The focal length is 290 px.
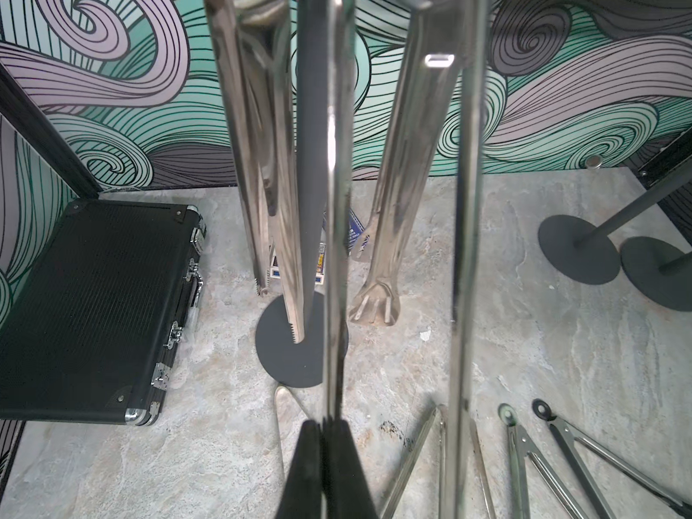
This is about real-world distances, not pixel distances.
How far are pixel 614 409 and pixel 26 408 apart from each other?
0.778 meters

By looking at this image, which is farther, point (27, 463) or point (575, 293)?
point (575, 293)

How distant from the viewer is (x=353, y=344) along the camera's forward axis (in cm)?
45.0

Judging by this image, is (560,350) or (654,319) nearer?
(560,350)

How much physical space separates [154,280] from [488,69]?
0.603 meters

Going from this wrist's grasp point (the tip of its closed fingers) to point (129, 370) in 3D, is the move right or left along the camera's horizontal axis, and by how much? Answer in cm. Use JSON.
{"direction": "left", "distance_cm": 26.6}

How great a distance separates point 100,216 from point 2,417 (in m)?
0.272

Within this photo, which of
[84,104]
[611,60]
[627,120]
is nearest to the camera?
[84,104]

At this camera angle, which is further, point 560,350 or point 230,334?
point 560,350

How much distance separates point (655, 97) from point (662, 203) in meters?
0.210

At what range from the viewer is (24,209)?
0.400 m

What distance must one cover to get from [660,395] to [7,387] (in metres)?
0.888

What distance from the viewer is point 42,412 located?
312 mm

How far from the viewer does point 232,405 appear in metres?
0.392

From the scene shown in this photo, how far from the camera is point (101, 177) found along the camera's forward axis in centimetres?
53.4

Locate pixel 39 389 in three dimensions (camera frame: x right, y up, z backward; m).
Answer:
(-0.375, -0.148, -0.320)

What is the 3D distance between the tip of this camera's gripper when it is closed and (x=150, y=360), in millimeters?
360

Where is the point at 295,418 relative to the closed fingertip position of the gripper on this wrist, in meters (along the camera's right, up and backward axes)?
(-0.063, -0.154, -0.299)

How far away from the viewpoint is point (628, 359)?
487 mm

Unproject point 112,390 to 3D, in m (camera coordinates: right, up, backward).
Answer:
(-0.287, -0.150, -0.329)

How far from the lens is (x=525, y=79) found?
0.521 metres

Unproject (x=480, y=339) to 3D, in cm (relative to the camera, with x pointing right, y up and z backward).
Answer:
(20.9, -11.9, -47.7)

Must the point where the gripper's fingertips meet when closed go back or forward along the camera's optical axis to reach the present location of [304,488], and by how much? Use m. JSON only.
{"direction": "back", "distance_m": 0.029}

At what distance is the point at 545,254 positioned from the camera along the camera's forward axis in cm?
56.7

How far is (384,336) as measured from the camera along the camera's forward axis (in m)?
0.462

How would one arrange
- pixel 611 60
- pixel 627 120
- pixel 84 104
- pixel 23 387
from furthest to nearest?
1. pixel 627 120
2. pixel 611 60
3. pixel 84 104
4. pixel 23 387

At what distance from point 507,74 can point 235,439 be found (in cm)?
67.0
